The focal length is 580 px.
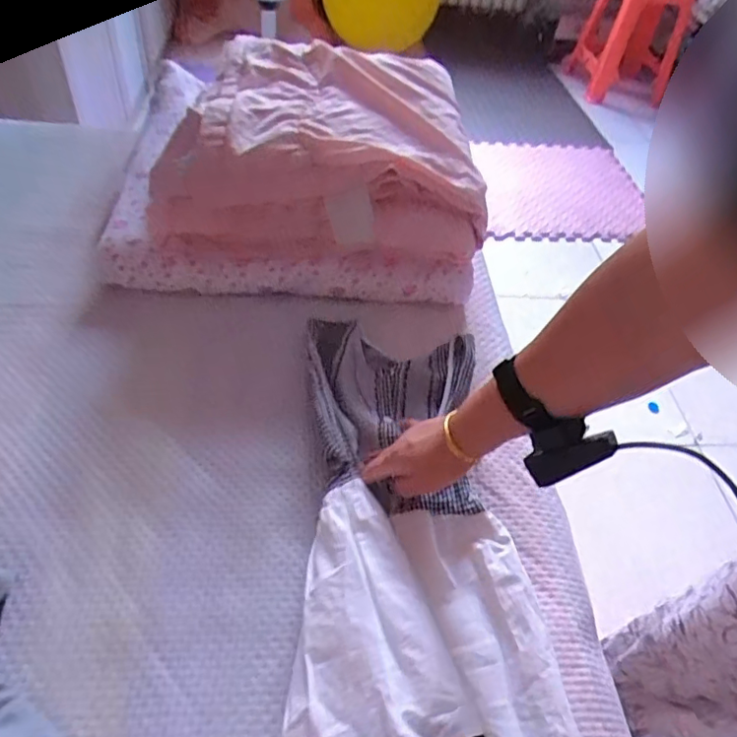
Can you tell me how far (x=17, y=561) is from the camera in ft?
1.901

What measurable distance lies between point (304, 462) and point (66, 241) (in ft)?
1.863

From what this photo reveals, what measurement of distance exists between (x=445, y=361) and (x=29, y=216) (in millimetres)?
746

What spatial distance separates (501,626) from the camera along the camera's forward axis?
0.563m

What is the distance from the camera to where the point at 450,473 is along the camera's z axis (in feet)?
1.842

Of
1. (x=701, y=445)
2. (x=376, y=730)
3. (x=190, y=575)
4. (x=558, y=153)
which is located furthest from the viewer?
(x=558, y=153)

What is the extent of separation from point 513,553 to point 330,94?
0.706 m

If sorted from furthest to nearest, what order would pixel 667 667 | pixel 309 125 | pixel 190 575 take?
pixel 309 125, pixel 667 667, pixel 190 575

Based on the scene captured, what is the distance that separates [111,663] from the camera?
52.3 centimetres

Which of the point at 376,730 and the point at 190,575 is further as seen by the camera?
the point at 190,575

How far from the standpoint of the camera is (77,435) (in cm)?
69.3

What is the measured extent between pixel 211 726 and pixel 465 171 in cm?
72.3

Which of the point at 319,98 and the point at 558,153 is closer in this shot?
the point at 319,98

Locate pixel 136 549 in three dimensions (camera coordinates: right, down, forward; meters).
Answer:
(-0.239, 0.186, 0.593)

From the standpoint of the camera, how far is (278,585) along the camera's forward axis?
0.586 metres

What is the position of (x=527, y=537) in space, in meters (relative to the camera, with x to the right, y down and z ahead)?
(0.176, 0.187, 0.638)

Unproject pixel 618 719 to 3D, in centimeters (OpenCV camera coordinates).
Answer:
(23.0, 32.3, 53.0)

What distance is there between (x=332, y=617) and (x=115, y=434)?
0.360 metres

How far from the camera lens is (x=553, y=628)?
570mm

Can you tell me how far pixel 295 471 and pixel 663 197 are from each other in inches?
90.37

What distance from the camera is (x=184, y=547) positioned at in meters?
0.599

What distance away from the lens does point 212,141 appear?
77.2 cm

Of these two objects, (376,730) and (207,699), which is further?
(207,699)
